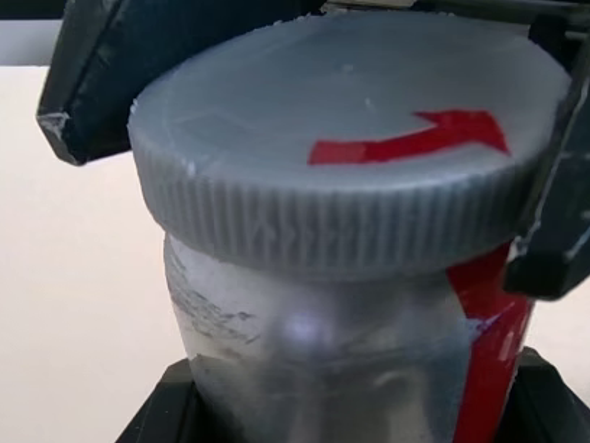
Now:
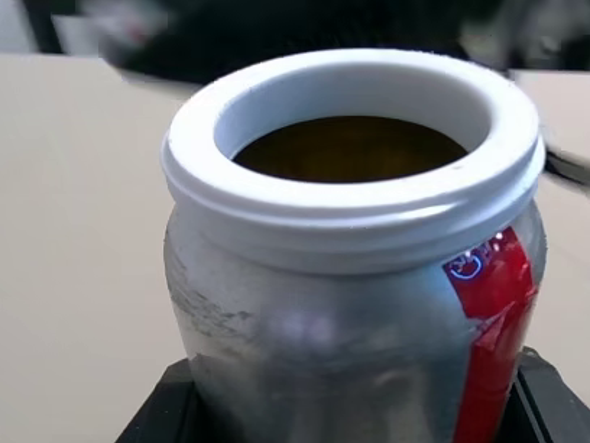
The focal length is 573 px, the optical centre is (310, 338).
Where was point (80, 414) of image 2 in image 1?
out of view
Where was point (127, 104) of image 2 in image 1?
out of view
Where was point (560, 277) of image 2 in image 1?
hidden
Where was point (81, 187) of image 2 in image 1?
out of view
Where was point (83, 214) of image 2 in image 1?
out of view
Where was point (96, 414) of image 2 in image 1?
out of view
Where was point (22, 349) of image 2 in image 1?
out of view
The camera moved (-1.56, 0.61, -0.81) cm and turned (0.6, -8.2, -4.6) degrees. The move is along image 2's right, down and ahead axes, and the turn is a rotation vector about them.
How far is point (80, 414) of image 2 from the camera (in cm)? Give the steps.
Match in image 1: out of view, so can't triangulate
Depth ≈ 30.3 cm
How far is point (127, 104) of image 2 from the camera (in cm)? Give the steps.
Match in image 1: out of view, so can't triangulate
Depth ≈ 62.0 cm
